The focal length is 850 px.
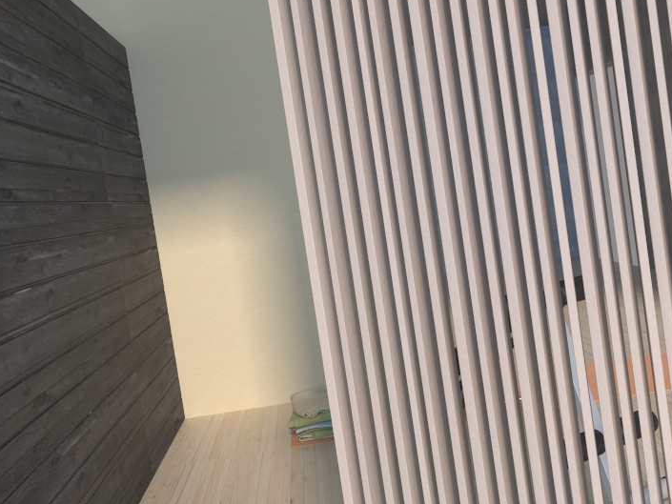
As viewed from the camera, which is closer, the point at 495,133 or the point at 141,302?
the point at 495,133

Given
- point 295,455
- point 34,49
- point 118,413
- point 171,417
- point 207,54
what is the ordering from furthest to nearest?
point 207,54
point 171,417
point 295,455
point 118,413
point 34,49

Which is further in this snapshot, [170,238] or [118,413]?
[170,238]

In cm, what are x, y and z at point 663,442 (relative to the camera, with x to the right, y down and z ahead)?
(51, 30, 134)

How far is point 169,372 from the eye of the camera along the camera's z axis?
459cm

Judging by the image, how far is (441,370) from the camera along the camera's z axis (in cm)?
132

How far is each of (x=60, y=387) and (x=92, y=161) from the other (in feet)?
3.97

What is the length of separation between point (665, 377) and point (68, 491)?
2968mm

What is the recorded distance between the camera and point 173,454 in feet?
13.6

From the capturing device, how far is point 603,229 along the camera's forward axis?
1.31 metres

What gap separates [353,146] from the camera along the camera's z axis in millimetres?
1292

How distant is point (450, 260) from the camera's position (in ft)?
4.28

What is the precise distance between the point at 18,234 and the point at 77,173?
32.4 inches

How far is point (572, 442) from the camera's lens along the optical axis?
4.36ft

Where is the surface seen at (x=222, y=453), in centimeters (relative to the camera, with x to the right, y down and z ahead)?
(-54, 97, 405)

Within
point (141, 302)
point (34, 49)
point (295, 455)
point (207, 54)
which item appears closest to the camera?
point (34, 49)

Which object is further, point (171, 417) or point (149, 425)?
point (171, 417)

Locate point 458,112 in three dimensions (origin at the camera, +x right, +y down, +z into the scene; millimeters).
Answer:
(189, -216, 1315)

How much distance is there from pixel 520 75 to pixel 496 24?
9 centimetres

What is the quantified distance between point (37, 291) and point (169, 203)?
7.27ft

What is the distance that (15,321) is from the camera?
2.38 metres

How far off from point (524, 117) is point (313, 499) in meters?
2.31

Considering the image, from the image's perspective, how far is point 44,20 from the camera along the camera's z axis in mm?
3141
